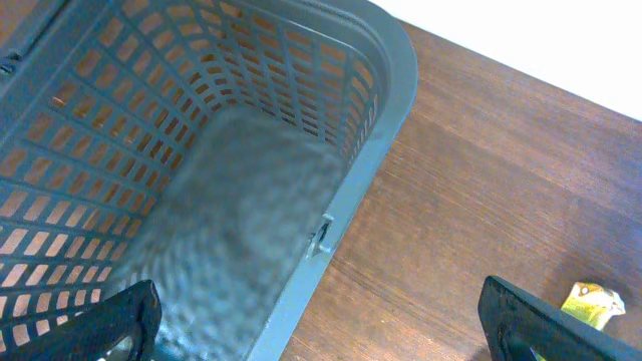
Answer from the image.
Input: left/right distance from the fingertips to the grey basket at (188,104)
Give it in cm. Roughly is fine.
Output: left: 19 centimeters
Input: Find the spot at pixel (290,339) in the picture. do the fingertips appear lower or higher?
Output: higher
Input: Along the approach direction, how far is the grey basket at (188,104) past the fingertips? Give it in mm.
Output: 385 millimeters
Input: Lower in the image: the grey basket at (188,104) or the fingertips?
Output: the fingertips
